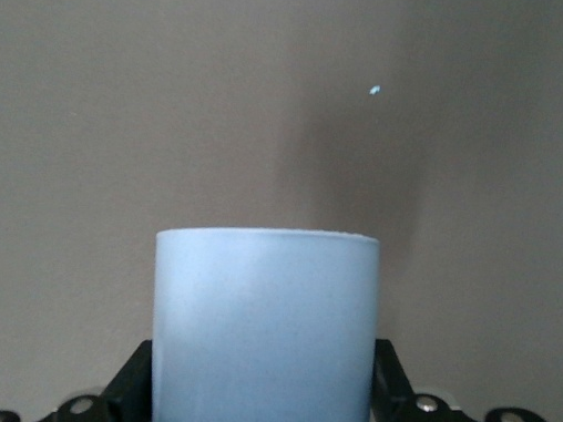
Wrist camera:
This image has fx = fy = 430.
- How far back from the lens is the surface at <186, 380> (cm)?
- Approx. 10.9 centimeters.
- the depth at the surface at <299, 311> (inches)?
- Approx. 4.2 inches.
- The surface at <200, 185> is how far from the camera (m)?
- Approx. 0.299 meters.
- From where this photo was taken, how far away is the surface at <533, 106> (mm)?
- Approx. 298 millimeters.
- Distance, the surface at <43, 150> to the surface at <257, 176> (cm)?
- Approx. 14.8 centimeters.
